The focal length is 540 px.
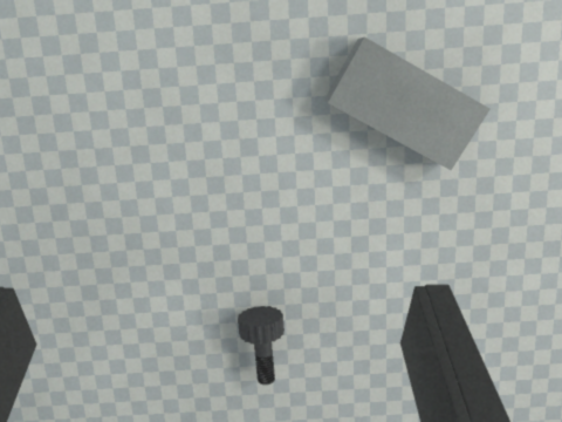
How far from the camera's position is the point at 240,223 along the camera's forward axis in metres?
0.280

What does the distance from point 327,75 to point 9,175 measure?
0.168 m

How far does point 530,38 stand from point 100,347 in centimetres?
27.3

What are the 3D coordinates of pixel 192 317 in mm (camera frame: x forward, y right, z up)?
(293, -49, -58)

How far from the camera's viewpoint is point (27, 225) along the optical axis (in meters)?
0.274

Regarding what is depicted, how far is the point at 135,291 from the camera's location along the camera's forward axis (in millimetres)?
287

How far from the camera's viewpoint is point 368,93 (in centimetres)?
24.9

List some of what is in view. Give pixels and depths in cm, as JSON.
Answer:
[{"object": "bolt", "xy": [261, 333], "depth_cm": 27.2}, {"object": "block", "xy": [405, 103], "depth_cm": 25.1}]

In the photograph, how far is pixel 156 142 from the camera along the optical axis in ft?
0.874

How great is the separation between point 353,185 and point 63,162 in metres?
0.148

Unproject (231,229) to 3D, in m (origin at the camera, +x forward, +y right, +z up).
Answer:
(0.280, -0.026, -0.009)

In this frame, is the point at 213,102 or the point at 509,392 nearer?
the point at 213,102

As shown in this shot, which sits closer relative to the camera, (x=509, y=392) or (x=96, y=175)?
(x=96, y=175)

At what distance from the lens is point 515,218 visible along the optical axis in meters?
0.286

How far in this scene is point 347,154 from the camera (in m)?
0.273

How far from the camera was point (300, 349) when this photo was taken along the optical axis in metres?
0.301

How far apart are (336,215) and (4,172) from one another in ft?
0.564
